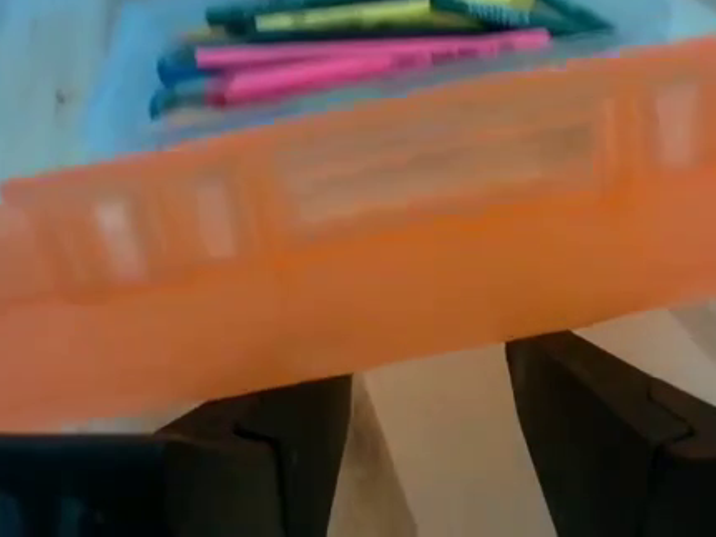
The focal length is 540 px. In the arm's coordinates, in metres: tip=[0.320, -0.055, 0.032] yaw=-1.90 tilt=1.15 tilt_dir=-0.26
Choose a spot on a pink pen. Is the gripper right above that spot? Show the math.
Pink pen: pixel (253, 57)
Spot straight below the gripper: (449, 432)
Offset right in the picture ≈ -0.074 m
Offset up in the picture ≈ 0.173 m
Picture right, in the arm's axes = (cos(yaw), sin(yaw)) = (cos(-1.90), sin(-1.90)) = (-0.323, -0.946)
Picture up, in the arm's axes = (-sin(yaw), cos(yaw)) = (0.946, -0.323)
Move = offset right * picture right + offset up * picture up = -0.074 * (-0.323, -0.946) + 0.173 * (0.946, -0.323) = (0.188, 0.014) m
New position = tip + move = (0.320, -0.055) + (0.188, 0.014) = (0.508, -0.041) m
Length of the move = sqrt(0.188^2 + 0.014^2) = 0.189 m
Lined up (within 0.02 m)? 0.189 >= 0.02, so no
